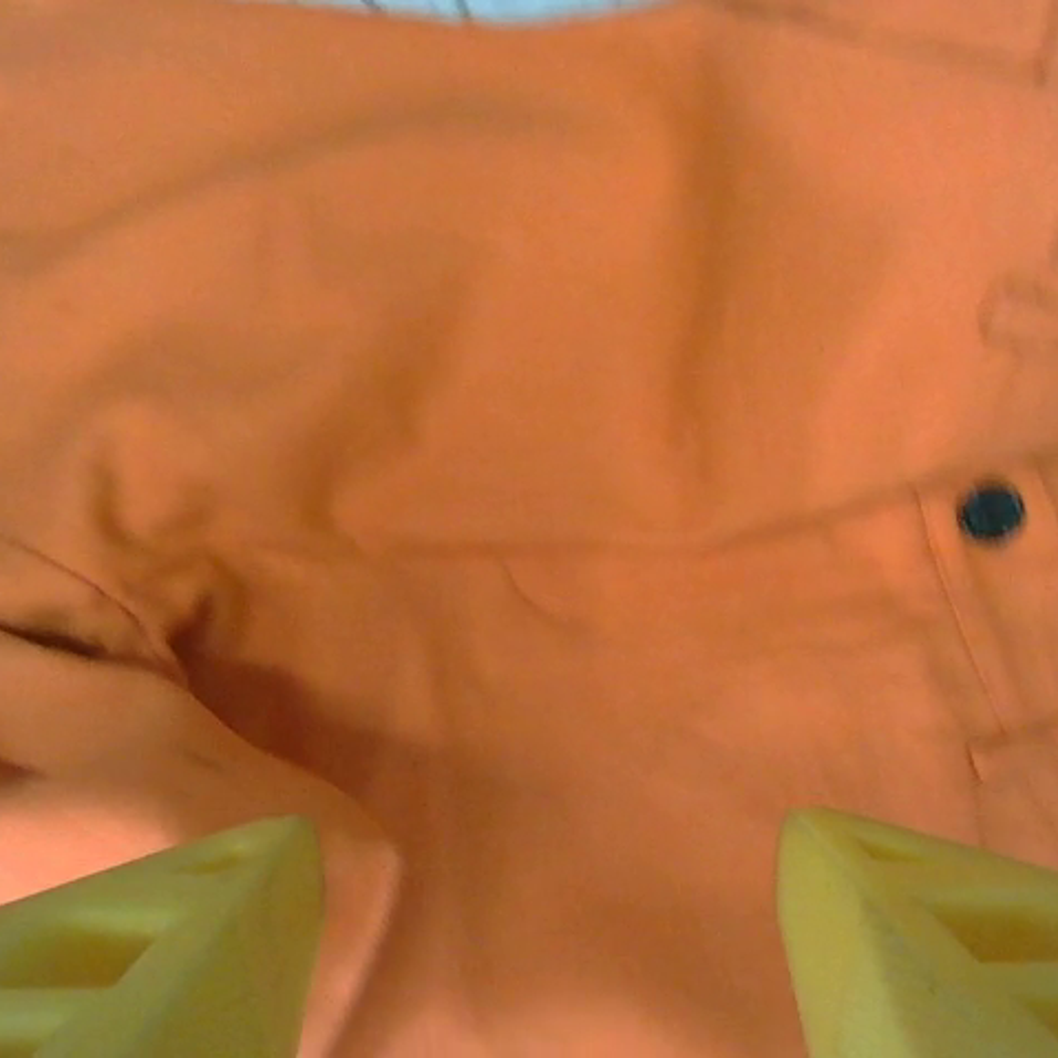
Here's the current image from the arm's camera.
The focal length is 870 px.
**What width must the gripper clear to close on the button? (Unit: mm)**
That'd be about 22 millimetres.

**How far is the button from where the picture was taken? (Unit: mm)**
That's 285 millimetres.

